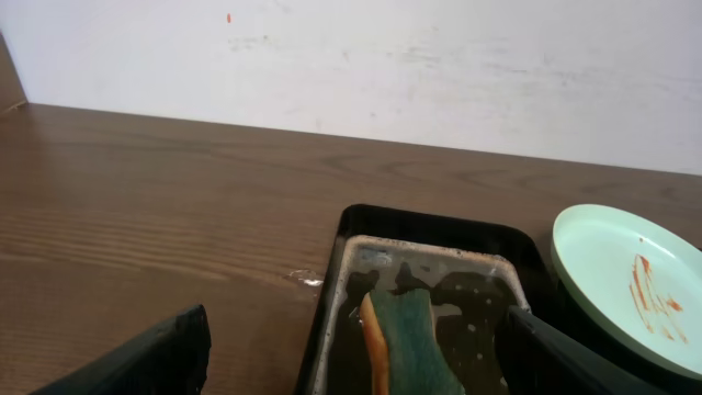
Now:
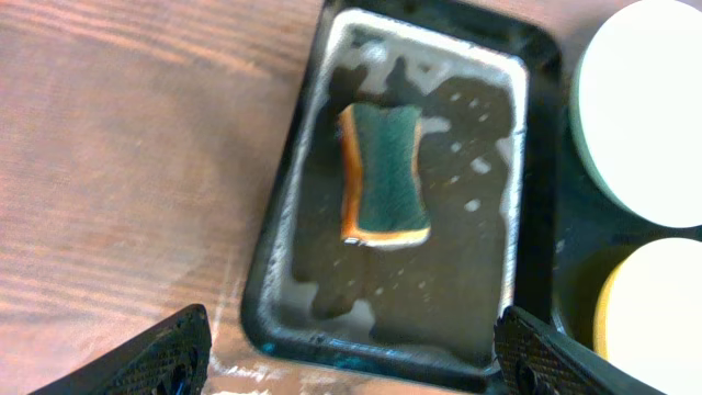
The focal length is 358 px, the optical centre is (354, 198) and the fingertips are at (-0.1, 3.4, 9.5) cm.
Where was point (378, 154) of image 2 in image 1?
[399, 330]
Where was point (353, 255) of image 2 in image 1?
out of view
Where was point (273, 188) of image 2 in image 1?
[301, 373]
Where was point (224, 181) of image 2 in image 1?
[251, 377]
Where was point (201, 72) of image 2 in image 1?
[238, 286]
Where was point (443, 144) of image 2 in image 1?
[459, 325]
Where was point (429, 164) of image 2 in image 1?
[451, 343]
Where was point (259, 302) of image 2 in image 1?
out of view
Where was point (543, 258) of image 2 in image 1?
out of view
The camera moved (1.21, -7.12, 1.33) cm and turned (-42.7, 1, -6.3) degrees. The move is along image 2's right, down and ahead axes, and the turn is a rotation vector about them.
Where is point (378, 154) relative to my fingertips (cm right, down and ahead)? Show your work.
Match in image 1: (399, 330)
Lens distortion: small
Corrected for the turn = (399, 330) rotated by (42.7, -1, 6.3) degrees = (393, 55)
Parallax in y = 55 - 154 = -99 px
Pixels from centre = 55 - 198 = -143 px
Depth = (focal length · move down - pixels from centre · move ahead) / parallax = (358 · (-7.12) - (-143) · 1.33) / (-99) = (-2548.96 - (-190.19)) / (-99) = -2358.77 / (-99) = 23.8 cm
Right of the camera = (x - centre x) · depth / focal length = (378 - 354) · 23.8 / 358 = 1.6 cm
Down from the camera = (y - centre y) · depth / focal length = (154 - 198) · 23.8 / 358 = -2.9 cm
Offset = (right, down, depth) - fingertips = (1.6, -2.9, 23.8) - (-0.1, 3.4, 9.5) = (1.7, -6.3, 14.3) cm
Between the fingers? no
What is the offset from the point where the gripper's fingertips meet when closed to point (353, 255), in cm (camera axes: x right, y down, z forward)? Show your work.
Match in image 1: out of view, so can't triangulate
Depth by eye ≈ 24.4 cm
Right of the camera = (x - centre x) · depth / focal length = (353 - 354) · 24.4 / 358 = -0.1 cm
Down from the camera = (y - centre y) · depth / focal length = (255 - 198) · 24.4 / 358 = 3.9 cm
Offset = (right, down, depth) - fingertips = (-0.1, 3.9, 24.4) - (-0.1, 3.4, 9.5) = (0.0, 0.5, 14.9) cm
Between the fingers? no
